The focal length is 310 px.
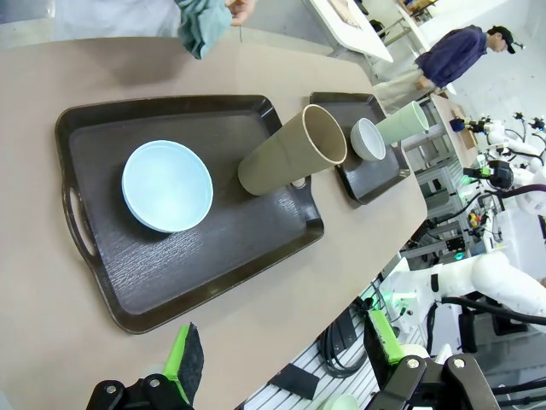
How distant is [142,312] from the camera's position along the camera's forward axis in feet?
1.135

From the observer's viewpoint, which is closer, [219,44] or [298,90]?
[219,44]

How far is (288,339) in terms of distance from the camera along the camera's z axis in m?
0.516

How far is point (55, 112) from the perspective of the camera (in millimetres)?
318

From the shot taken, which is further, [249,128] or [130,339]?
[249,128]

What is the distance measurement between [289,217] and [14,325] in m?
0.484

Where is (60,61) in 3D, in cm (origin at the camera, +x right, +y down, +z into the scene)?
(-29.7, -21.4, 33.3)

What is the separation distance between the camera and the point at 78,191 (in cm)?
32.5

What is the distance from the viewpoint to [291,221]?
585mm

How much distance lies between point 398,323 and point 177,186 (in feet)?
2.984

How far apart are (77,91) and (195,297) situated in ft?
1.080

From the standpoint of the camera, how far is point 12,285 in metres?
0.243

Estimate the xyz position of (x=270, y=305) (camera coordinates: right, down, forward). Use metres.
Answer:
(0.001, 0.158, 0.506)

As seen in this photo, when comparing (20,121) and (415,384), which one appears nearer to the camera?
(415,384)

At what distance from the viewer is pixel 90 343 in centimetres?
29.1

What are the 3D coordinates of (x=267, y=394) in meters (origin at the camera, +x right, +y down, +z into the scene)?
(-0.004, 0.413, 0.619)

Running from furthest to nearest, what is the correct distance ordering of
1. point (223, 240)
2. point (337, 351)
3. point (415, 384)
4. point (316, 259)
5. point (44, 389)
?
point (337, 351) > point (316, 259) > point (223, 240) > point (44, 389) > point (415, 384)

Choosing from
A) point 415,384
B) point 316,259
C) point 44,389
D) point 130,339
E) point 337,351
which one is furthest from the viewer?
point 337,351

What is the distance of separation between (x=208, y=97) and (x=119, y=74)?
155 mm

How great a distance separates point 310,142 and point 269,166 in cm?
9.0

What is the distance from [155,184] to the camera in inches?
14.74

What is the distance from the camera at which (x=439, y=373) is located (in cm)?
7.8

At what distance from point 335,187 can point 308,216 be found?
0.176m
